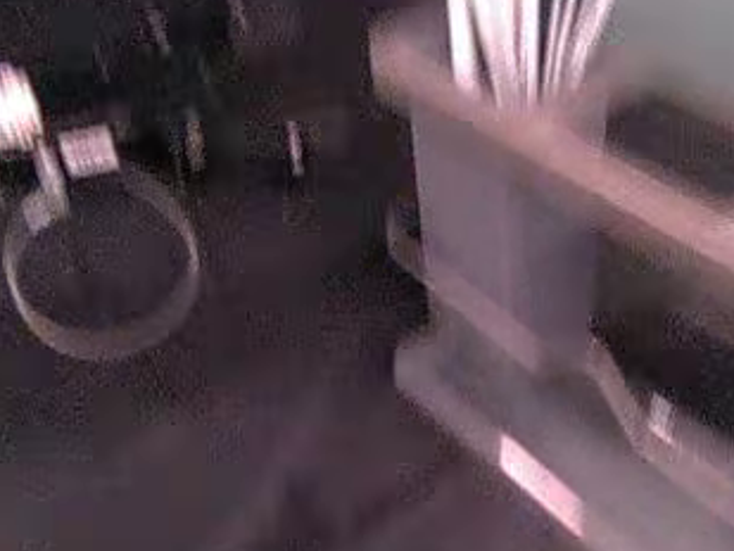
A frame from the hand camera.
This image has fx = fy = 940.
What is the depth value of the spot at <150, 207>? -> 54.8 centimeters.
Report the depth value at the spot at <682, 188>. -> 24.3 centimeters.
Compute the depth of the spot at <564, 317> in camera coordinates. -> 35.1 centimeters.
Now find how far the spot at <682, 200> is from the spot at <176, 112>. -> 24.3 centimeters.
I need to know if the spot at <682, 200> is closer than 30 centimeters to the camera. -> Yes.
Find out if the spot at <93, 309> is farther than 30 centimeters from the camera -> Yes.
